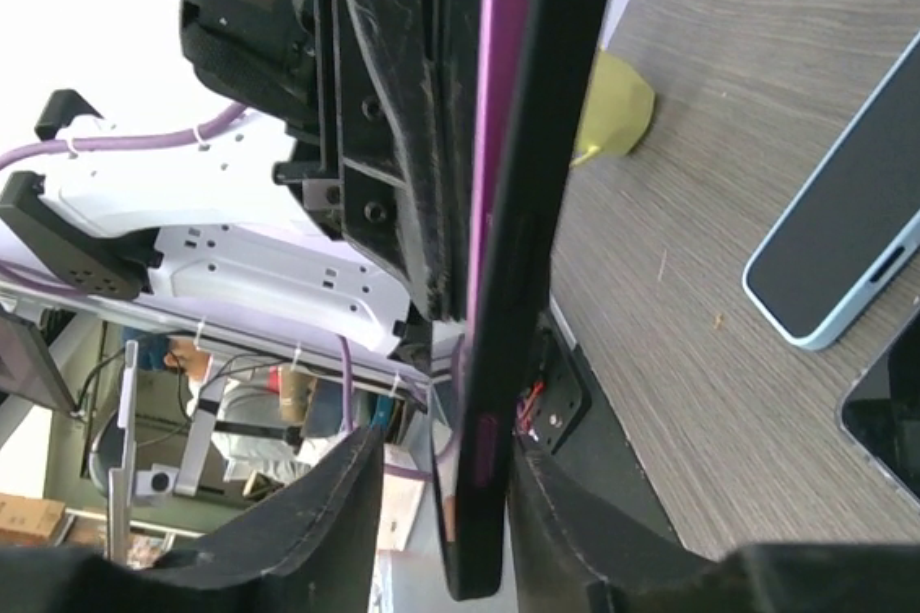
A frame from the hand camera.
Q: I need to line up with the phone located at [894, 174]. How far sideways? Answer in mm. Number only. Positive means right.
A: +198
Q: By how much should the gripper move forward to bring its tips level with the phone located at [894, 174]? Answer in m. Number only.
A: 0.163
